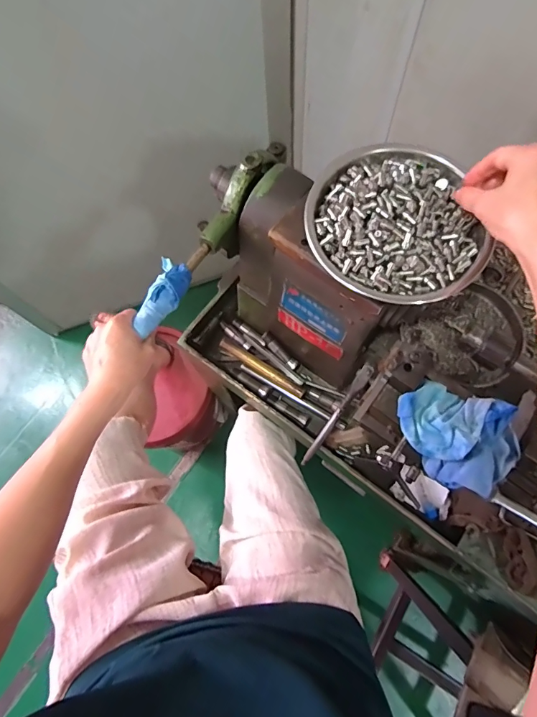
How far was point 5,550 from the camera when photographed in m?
0.33

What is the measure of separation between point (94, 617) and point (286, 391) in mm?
385

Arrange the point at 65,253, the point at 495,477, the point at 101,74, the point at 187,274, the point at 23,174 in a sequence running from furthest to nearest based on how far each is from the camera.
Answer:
1. the point at 65,253
2. the point at 23,174
3. the point at 101,74
4. the point at 187,274
5. the point at 495,477

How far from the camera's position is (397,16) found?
66.4 centimetres

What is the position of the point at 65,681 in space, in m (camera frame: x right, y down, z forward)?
(-0.215, 0.342, 0.436)

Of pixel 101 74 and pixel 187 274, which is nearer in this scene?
pixel 187 274

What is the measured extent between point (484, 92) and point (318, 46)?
0.34m

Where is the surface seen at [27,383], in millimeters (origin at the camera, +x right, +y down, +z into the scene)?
(-882, 91, 1506)

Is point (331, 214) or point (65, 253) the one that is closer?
point (331, 214)

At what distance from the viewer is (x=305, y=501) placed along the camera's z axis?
1.920ft

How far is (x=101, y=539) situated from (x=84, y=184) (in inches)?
34.04

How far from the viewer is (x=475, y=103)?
2.169ft

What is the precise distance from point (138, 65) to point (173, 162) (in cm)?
22.9

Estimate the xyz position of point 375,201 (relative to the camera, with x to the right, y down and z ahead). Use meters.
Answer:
(0.098, -0.144, 0.378)

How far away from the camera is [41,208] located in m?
1.04

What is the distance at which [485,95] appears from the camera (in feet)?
2.11

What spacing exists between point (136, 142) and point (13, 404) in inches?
40.83

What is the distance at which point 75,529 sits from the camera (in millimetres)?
532

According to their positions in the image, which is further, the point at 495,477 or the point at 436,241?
the point at 495,477

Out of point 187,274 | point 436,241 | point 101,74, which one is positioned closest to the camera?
point 436,241

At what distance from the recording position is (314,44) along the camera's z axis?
80.1cm

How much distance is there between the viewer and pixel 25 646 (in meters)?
0.75

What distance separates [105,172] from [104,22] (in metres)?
0.31
